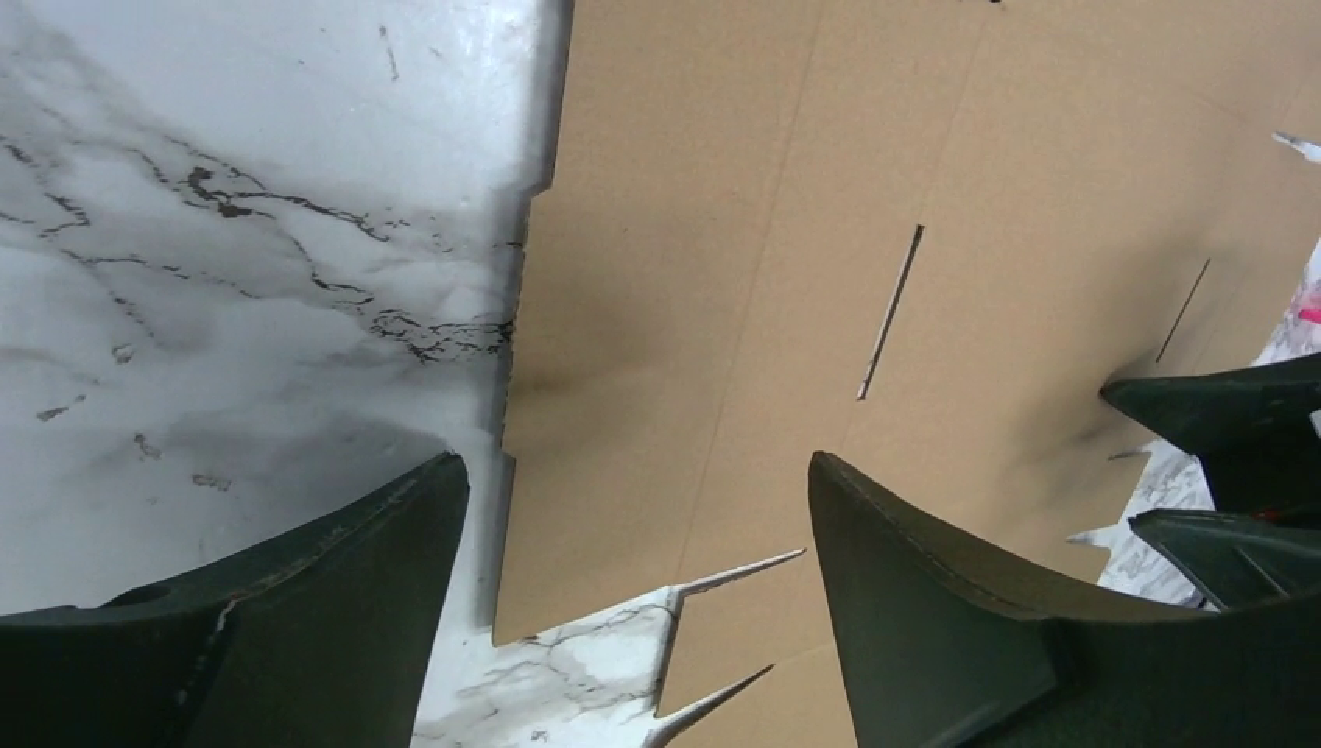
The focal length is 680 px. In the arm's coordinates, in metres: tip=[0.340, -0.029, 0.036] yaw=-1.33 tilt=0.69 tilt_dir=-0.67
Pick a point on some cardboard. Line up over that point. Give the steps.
Cardboard: pixel (785, 128)
Where the gripper would land: (584, 422)
Offset right in the image ≈ 0.057 m
Offset up in the image ≈ 0.065 m
Image right, in the arm's axes = (cos(yaw), sin(yaw)) = (cos(-1.33), sin(-1.33)) = (0.238, -0.971)
Image up, in the arm's axes = (-sin(yaw), cos(yaw)) = (0.971, 0.238)
Move = offset right × image right + offset up × image up = 0.057 × (0.238, -0.971) + 0.065 × (0.971, 0.238) = (0.077, -0.040) m
Target = tip + move = (0.340, -0.029) + (0.077, -0.040) = (0.417, -0.069) m
Distance to move = √(0.077² + (-0.040)²) = 0.087 m
Lined up before the move (within 0.02 m)? 0.087 ≥ 0.02, so no
